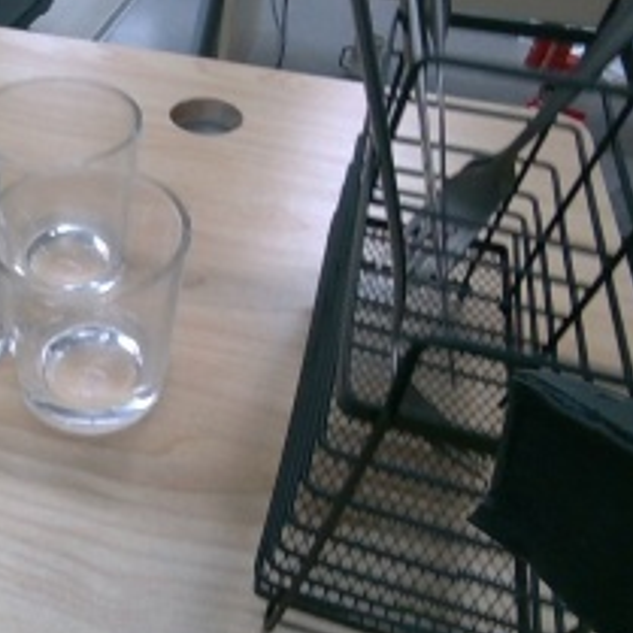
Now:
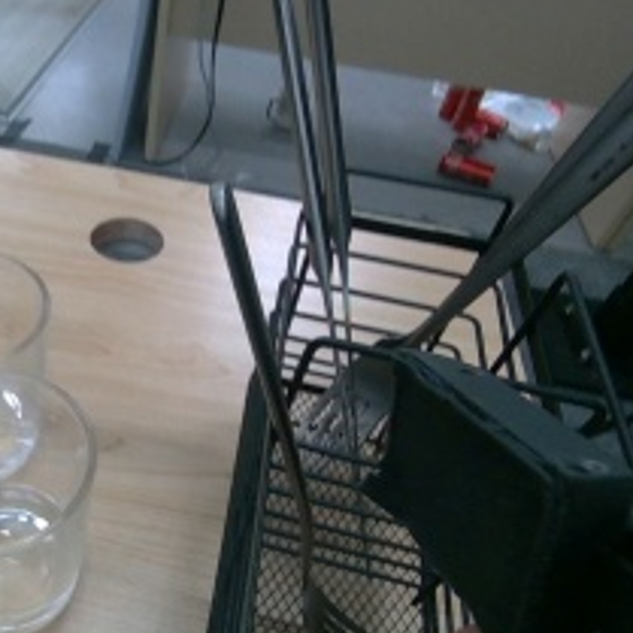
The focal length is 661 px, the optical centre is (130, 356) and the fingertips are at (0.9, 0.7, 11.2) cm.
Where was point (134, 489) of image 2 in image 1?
[215, 319]
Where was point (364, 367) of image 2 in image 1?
[458, 188]
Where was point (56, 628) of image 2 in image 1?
[140, 429]
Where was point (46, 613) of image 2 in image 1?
[131, 414]
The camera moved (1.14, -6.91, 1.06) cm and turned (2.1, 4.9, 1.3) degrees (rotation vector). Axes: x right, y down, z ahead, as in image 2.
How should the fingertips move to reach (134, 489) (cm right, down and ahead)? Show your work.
Match in image 1: (215, 319)
Lens distortion: small
With the camera's turn undone = (215, 319) rotated by (-2.1, -4.9, -1.3) degrees = (157, 342)
Shift in y = 342 - 489 = -147 px
Pixels from centre = 342 - 356 = -14 px
Depth = (focal length * move down - pixels from centre * move ahead) / shift = (661 * (-6.91) - (-14) * 1.06) / (-147) = (-4567.51 - (-14.84)) / (-147) = -4552.67 / (-147) = 31.0 cm
Right of the camera = (x - centre x) * depth / focal length = (134 - 130) * 31.0 / 661 = 0.2 cm
Down from the camera = (y - centre y) * depth / focal length = (489 - 356) * 31.0 / 661 = 6.2 cm
From the fingertips = (right, down, depth) - fingertips = (0.2, 6.2, 31.0) - (0.9, 0.7, 11.2) = (-0.7, 5.5, 19.8) cm
Between the fingers? no
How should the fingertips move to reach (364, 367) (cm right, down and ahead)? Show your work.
Match in image 1: (458, 188)
Lens distortion: small
With the camera's turn undone = (458, 188) rotated by (-2.1, -4.9, -1.3) degrees = (384, 213)
Shift in y = 213 - 367 = -154 px
Pixels from centre = 213 - 356 = -143 px
Depth = (focal length * move down - pixels from centre * move ahead) / shift = (661 * (-6.91) - (-143) * 1.06) / (-154) = (-4567.51 - (-151.58)) / (-154) = -4415.93 / (-154) = 28.7 cm
Right of the camera = (x - centre x) * depth / focal length = (364 - 130) * 28.7 / 661 = 10.2 cm
Down from the camera = (y - centre y) * depth / focal length = (367 - 356) * 28.7 / 661 = 0.5 cm
From the fingertips = (right, down, depth) - fingertips = (10.2, 0.5, 28.7) - (0.9, 0.7, 11.2) = (9.3, -0.2, 17.5) cm
Between the fingers? no
